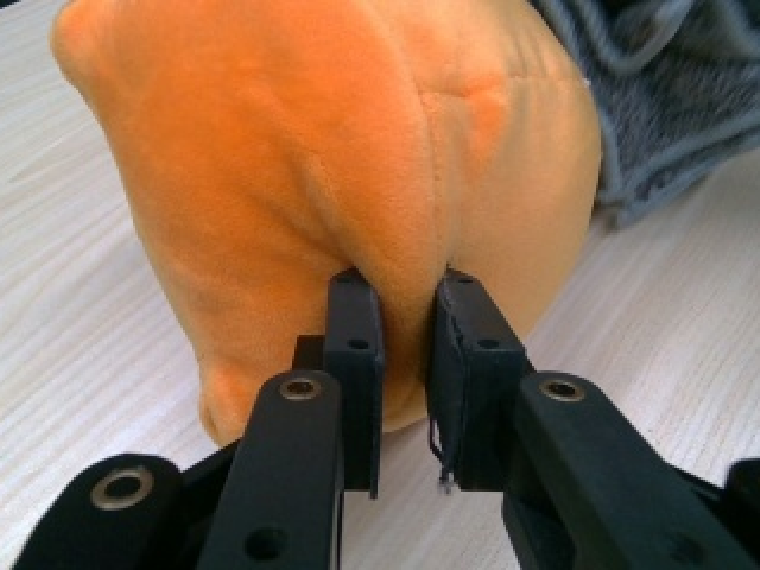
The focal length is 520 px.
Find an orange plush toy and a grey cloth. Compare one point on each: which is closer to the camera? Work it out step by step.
Orange plush toy: pixel (343, 134), depth ~ 9.7 cm
Grey cloth: pixel (711, 70), depth ~ 16.0 cm
Compare the depths: 9.7 < 16.0
Answer: orange plush toy
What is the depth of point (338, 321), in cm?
8.4
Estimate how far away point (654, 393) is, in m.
0.16
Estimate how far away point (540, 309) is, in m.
0.15
